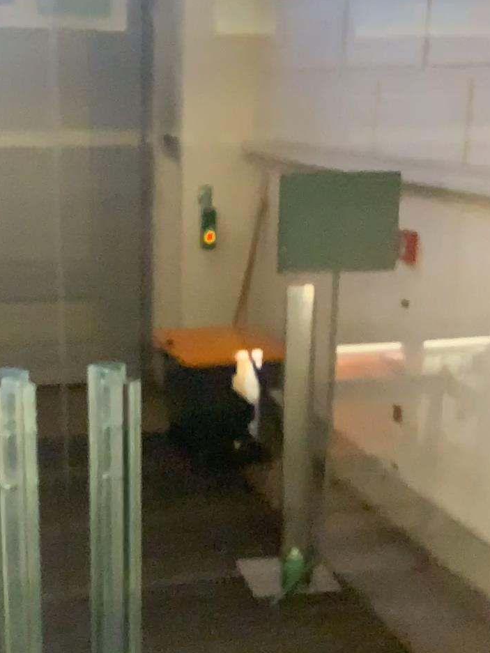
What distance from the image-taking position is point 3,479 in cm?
256

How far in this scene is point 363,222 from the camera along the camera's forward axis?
466 centimetres

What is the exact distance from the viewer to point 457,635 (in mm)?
4528

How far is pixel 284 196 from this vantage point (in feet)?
15.7

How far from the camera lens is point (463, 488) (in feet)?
16.1

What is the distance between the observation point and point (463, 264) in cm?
490

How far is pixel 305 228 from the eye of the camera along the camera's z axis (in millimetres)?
4716
